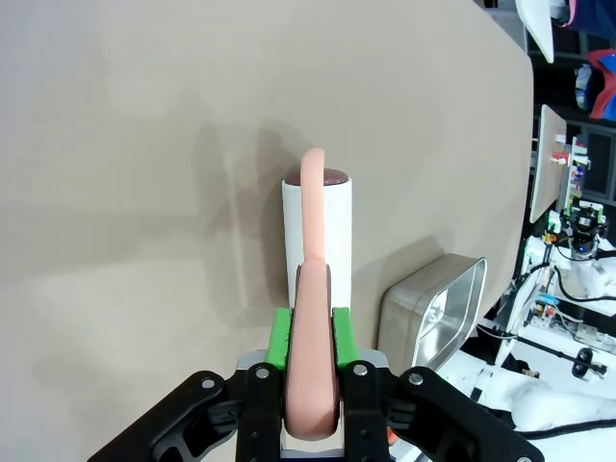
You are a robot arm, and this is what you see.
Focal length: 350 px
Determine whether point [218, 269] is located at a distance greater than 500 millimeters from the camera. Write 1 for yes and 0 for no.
0
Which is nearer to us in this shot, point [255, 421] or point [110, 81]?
Weighing point [255, 421] against point [110, 81] for camera distance, the nearer is point [255, 421].
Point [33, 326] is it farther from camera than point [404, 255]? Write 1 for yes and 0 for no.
0
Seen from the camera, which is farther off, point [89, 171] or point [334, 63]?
In terms of distance to the camera, between point [89, 171] and point [334, 63] the larger belongs to point [334, 63].
